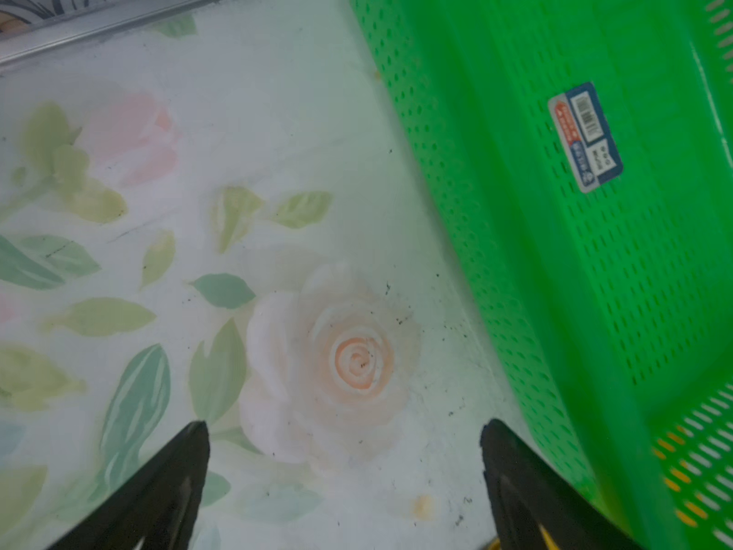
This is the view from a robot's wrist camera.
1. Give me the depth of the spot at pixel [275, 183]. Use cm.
I'd estimate 15.0 cm.
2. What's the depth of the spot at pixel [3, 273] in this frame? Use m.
The camera is 0.122 m from the spot at pixel [3, 273].
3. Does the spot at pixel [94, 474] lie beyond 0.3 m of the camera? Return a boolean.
False
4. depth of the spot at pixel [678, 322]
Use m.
The depth is 0.212 m.
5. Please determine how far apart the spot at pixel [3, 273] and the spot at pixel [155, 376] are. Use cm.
approx 7.5 cm
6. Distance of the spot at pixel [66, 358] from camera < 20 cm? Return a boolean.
True
